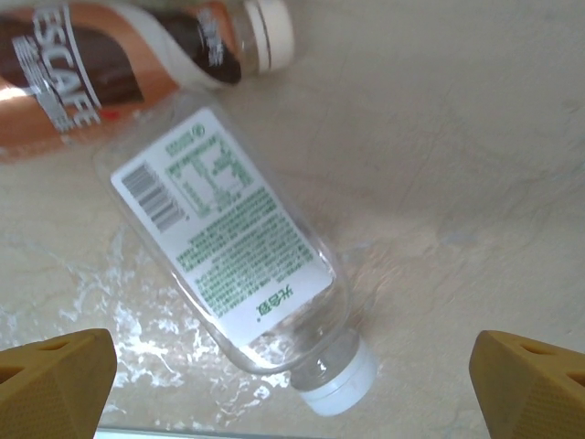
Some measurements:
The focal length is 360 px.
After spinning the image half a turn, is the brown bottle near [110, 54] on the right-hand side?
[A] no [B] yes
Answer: [B] yes
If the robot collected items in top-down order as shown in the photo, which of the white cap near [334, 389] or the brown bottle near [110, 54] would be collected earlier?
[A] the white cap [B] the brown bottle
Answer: [B] the brown bottle
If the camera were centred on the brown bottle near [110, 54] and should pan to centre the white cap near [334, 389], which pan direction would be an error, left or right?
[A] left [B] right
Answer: [A] left
